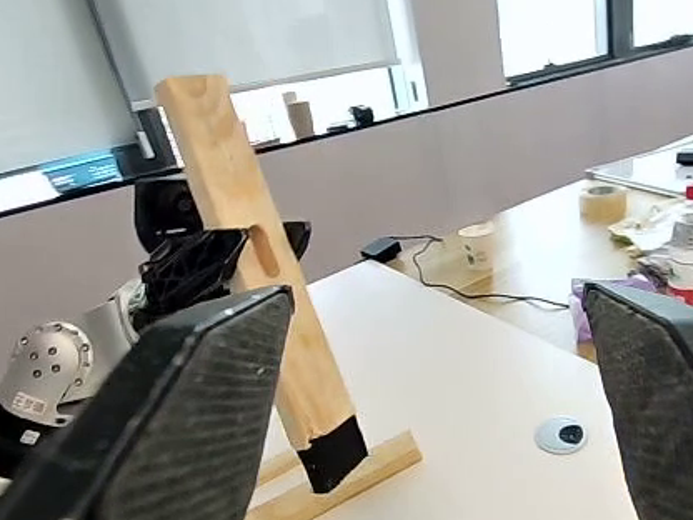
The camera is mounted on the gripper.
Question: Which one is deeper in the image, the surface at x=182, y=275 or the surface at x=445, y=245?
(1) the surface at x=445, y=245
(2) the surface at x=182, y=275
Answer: 1

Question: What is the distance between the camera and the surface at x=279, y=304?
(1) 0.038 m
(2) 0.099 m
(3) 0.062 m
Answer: 2

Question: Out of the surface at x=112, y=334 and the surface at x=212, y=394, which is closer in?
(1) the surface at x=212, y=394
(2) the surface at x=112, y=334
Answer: 1

